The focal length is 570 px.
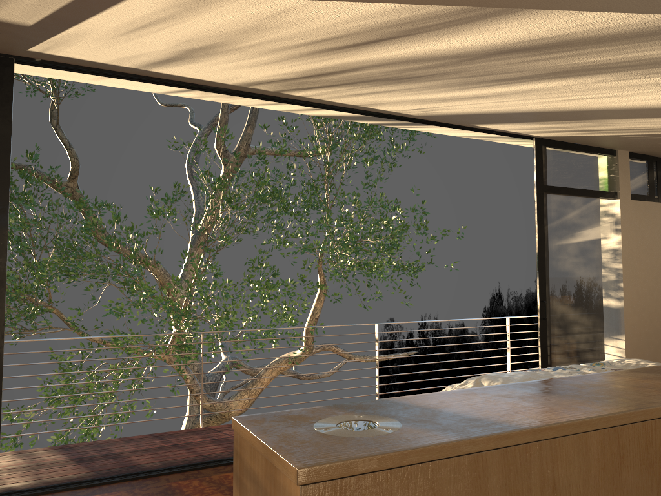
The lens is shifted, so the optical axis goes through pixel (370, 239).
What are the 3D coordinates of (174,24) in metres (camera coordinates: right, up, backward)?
(-0.83, 0.91, -2.41)

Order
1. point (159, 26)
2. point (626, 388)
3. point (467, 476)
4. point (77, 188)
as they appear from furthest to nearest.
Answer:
point (77, 188)
point (159, 26)
point (626, 388)
point (467, 476)

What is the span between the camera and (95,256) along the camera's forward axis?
7217 mm

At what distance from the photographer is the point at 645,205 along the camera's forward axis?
19.1ft

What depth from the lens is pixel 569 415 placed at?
0.97 metres

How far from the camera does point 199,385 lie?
1079 centimetres

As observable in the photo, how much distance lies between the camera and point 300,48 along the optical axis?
8.71ft

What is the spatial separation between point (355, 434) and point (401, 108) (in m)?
3.51

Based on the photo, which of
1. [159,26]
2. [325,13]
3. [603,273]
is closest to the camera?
[325,13]

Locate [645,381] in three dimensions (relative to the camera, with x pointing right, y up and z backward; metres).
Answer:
(0.62, -0.32, -1.28)

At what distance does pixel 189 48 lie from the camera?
9.21 feet

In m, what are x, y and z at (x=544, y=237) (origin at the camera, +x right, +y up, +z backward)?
(1.58, 0.01, -5.17)

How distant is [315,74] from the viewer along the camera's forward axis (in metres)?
3.21

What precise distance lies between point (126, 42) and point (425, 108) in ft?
6.73

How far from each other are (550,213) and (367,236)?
3.51m

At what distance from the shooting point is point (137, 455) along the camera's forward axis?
12.8 feet

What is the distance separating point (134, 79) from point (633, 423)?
3569 millimetres

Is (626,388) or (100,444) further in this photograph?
(100,444)

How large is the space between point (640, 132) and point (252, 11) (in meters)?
3.42

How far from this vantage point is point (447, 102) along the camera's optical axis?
3.77m

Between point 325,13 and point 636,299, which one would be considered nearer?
point 325,13

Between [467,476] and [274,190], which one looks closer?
[467,476]

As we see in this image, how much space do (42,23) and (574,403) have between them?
2.69 meters
